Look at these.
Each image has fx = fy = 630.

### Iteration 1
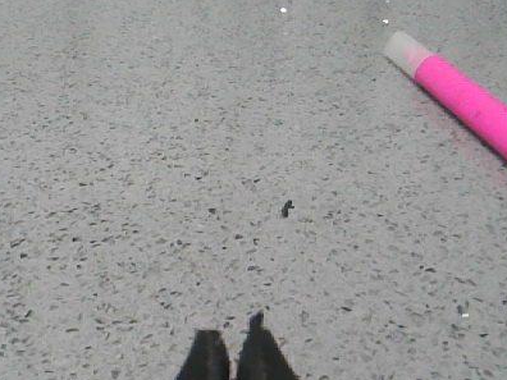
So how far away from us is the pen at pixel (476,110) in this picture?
27.5 centimetres
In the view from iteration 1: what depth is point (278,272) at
20.4 centimetres

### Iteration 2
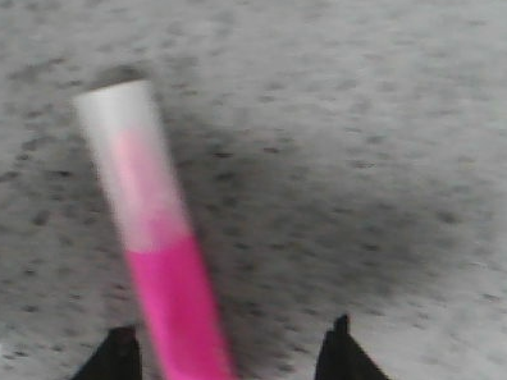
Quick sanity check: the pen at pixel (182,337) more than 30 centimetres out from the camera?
no
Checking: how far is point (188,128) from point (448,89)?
6.7 centimetres
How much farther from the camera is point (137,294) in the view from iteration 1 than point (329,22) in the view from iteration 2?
4.2 centimetres
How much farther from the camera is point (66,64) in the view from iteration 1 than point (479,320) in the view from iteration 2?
16.9 centimetres
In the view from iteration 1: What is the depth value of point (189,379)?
9.2 centimetres
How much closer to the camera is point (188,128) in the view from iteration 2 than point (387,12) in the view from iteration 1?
26.6 centimetres
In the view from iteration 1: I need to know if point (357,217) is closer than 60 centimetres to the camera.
yes
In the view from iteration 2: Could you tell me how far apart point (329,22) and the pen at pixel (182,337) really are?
8.1 centimetres
